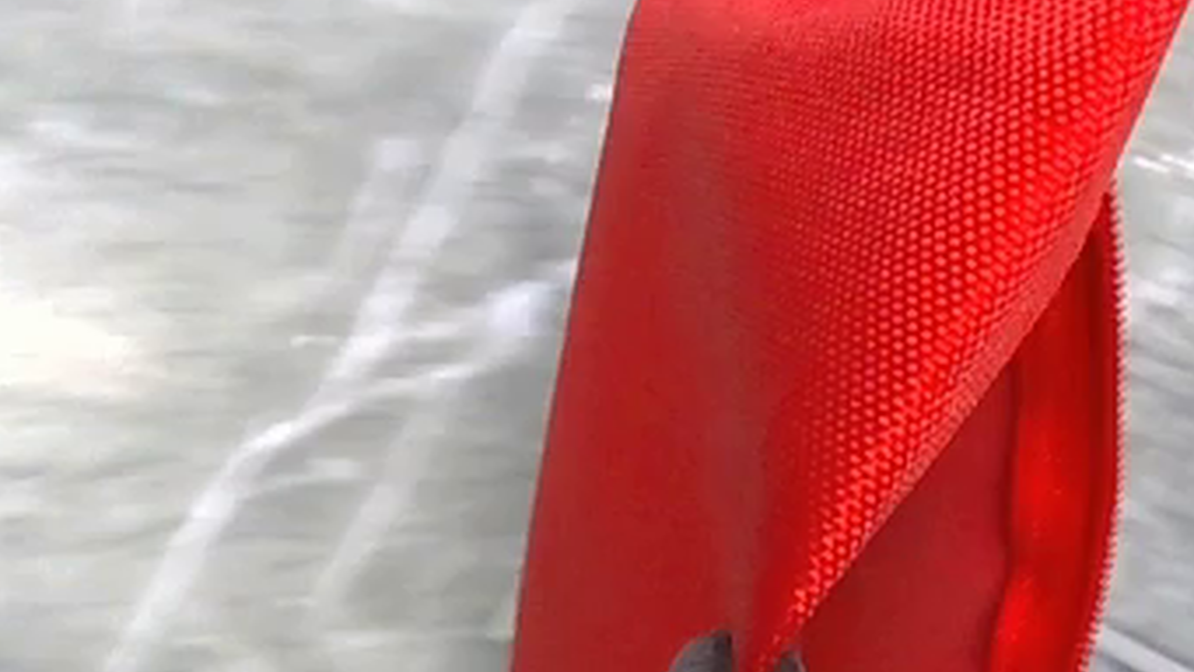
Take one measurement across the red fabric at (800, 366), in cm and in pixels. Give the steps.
Physical size ≈ 7.9 cm
Edge pixels: (567, 328), (1113, 419)
Size in pixels = √((1113 − 567)² + (419 − 328)²) = 554 px
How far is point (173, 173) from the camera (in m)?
0.29
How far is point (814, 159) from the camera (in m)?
0.14
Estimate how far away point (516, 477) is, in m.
0.32
